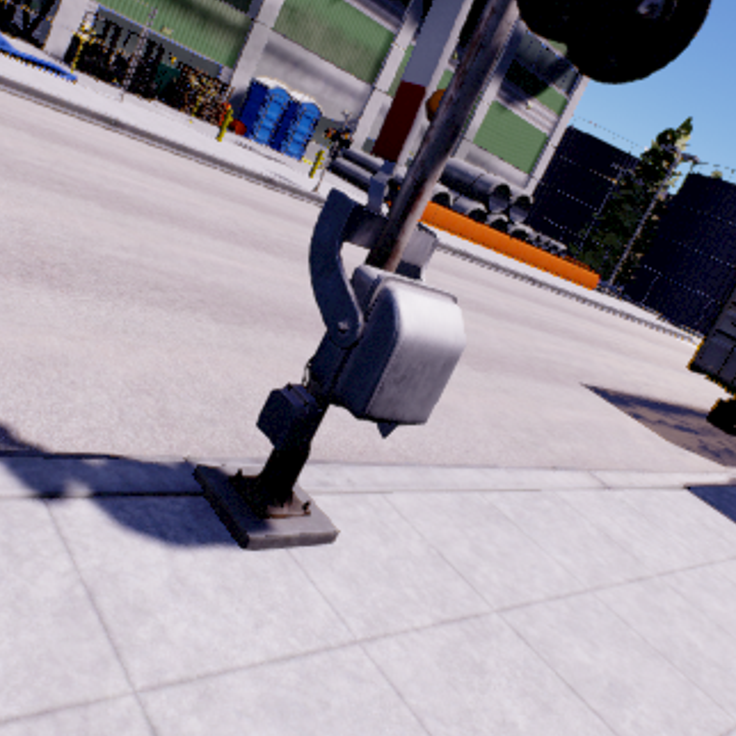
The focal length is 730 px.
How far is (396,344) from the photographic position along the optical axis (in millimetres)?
3661

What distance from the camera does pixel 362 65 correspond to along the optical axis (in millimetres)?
37610

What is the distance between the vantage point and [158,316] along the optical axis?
773 centimetres

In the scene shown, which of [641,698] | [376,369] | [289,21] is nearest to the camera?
[376,369]

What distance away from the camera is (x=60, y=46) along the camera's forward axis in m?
28.8

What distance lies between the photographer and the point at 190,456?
543 centimetres

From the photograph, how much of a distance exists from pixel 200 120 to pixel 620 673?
31.6m

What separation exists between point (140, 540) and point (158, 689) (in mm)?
943

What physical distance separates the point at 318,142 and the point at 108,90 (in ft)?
47.7

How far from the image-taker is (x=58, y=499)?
12.8 feet

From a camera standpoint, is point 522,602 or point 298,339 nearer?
point 522,602

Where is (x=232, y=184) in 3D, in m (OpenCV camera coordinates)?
(-3.56, -4.91, 19.07)

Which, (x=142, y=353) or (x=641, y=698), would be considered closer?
(x=641, y=698)

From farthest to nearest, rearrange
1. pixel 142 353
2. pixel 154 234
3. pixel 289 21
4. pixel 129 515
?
pixel 289 21 → pixel 154 234 → pixel 142 353 → pixel 129 515

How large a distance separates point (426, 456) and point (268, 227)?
935cm

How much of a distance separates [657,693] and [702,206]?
209ft

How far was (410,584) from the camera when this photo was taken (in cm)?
465

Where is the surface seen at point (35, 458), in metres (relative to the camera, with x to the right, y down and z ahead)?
(-1.79, 0.47, 4.07)

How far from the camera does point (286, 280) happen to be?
1185 cm

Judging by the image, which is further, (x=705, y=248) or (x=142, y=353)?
(x=705, y=248)

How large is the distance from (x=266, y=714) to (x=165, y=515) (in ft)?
4.37

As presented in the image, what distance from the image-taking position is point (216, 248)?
38.3ft

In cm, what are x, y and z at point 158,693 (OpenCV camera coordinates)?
(-83, 129, 308)
